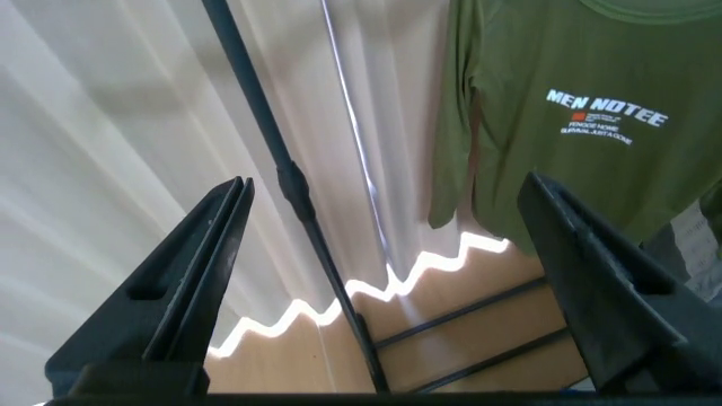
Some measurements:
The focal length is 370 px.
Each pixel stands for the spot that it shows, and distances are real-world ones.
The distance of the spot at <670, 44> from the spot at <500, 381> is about 89.7 cm.
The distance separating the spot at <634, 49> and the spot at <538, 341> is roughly 85.9 cm.
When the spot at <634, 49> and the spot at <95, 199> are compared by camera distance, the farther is the spot at <95, 199>.
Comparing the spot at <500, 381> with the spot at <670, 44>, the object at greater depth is the spot at <500, 381>.
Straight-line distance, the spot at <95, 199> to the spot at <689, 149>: 98.6 cm.
